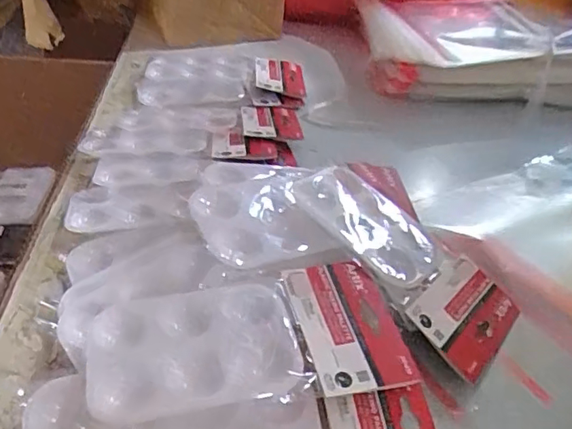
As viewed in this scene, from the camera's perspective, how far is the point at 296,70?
2.378 ft

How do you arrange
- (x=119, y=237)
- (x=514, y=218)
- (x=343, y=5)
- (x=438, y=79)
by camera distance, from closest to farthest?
(x=119, y=237), (x=514, y=218), (x=438, y=79), (x=343, y=5)

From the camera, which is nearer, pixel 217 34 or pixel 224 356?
pixel 224 356

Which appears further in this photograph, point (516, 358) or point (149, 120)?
point (149, 120)

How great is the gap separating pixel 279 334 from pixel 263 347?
0.044 feet

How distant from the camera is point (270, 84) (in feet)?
2.179

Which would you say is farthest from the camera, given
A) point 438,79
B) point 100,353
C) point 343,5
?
point 343,5

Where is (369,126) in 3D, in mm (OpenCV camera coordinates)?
(95, -100, 616)

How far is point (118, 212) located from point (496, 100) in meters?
0.471

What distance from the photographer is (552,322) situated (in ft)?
1.377

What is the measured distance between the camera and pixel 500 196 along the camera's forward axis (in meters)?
0.572

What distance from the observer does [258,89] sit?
0.651 metres

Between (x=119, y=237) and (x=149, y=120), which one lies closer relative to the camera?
(x=119, y=237)

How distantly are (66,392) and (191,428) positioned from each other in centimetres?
8.2

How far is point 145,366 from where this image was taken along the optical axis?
31.6 cm

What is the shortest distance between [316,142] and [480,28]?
0.963 feet

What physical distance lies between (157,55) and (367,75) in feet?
0.916

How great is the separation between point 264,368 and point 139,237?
17.5 cm

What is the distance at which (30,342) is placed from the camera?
15.11 inches

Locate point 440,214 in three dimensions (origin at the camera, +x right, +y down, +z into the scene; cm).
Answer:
(15.6, 0.0, 54.3)

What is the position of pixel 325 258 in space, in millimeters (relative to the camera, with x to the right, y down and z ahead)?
(29, 33, 399)

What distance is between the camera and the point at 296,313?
1.161 ft

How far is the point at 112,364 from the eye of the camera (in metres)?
0.315
